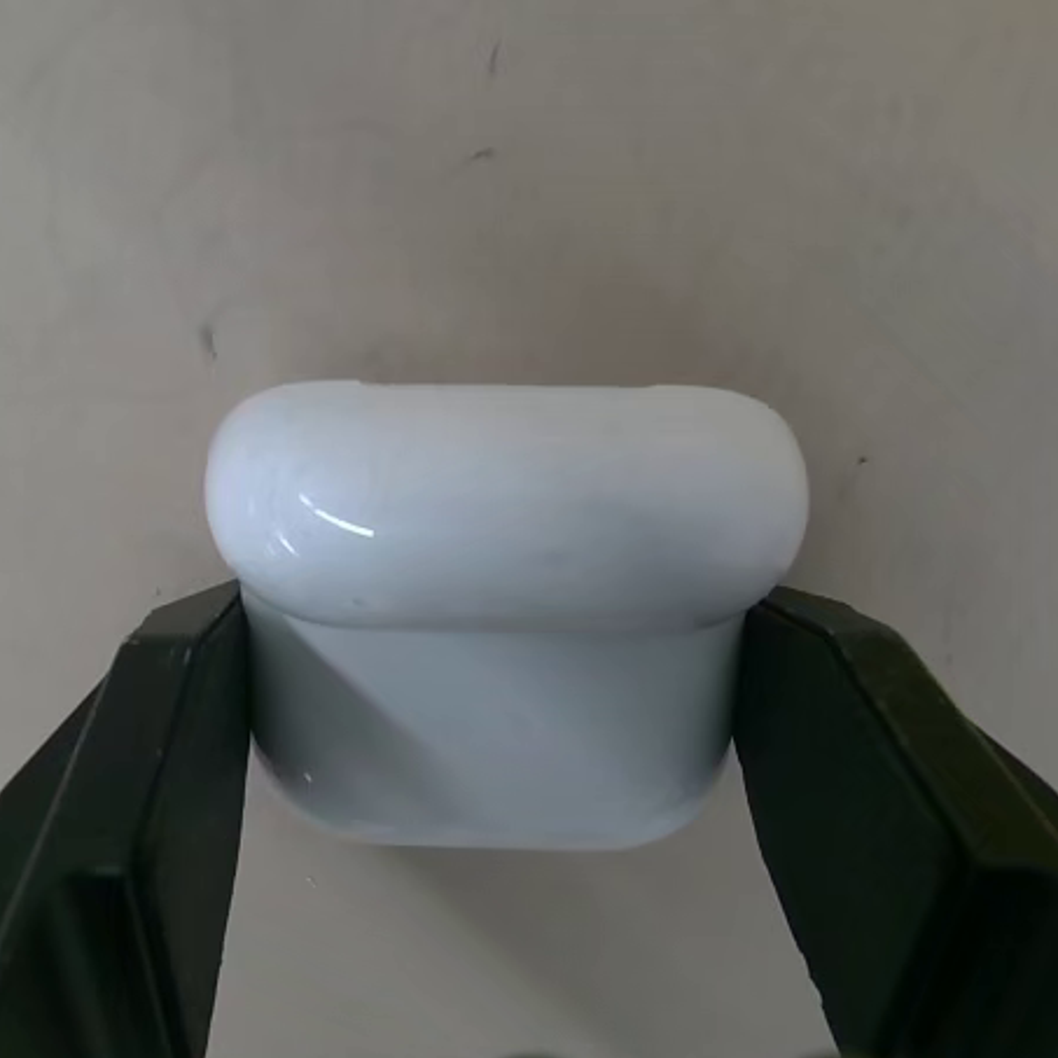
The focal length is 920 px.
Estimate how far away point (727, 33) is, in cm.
8.9
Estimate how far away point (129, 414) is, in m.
0.103
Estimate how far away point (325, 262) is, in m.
0.097
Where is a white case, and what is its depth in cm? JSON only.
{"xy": [507, 603], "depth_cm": 7.8}
